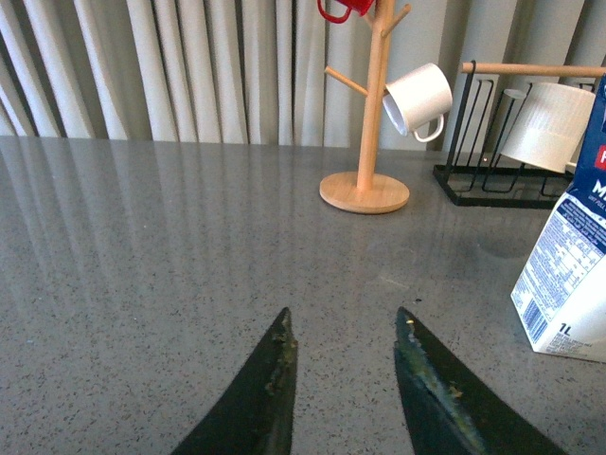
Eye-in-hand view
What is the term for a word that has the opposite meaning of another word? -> Antonym
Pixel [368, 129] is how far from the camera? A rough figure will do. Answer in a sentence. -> The camera is separated from pixel [368, 129] by 48 cm.
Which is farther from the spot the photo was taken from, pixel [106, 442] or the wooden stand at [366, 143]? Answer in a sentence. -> Ranking pixel [106, 442] and the wooden stand at [366, 143] by depth, the farther comes out as the wooden stand at [366, 143].
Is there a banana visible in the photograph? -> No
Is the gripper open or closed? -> Open
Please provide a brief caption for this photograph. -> Mugs and a carton on a grey surface
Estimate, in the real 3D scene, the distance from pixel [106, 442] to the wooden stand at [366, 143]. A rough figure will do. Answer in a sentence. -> Measured in 3D, the distance from pixel [106, 442] to the wooden stand at [366, 143] is 42 cm.
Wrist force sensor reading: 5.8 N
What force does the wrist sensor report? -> 5.8 N
